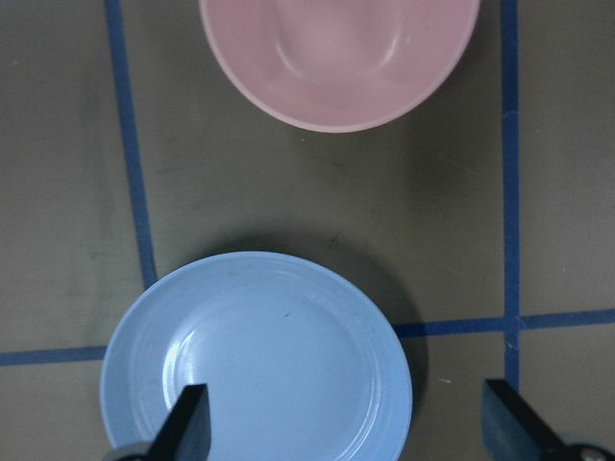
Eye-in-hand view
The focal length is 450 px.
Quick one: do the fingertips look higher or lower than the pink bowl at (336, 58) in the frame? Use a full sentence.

The fingertips are lower in the frame.

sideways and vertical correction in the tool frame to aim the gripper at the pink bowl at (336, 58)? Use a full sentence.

To center the pink bowl at (336, 58) on the tool axis, the gripper moves 0.004 m to the right and 0.149 m up.

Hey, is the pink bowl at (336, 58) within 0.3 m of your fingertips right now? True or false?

True.

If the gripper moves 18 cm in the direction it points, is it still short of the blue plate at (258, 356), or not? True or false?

False.

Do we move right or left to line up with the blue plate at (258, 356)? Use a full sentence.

The blue plate at (258, 356) is positioned to the gripper's left.

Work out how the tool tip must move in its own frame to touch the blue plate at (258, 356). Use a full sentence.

The fingertips will meet the blue plate at (258, 356) after a gripper-frame move of 0.047 m to the left, 0.044 m down and 0.139 m forward.

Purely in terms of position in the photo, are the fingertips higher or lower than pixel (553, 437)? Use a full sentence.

The fingertips are higher in the photo.

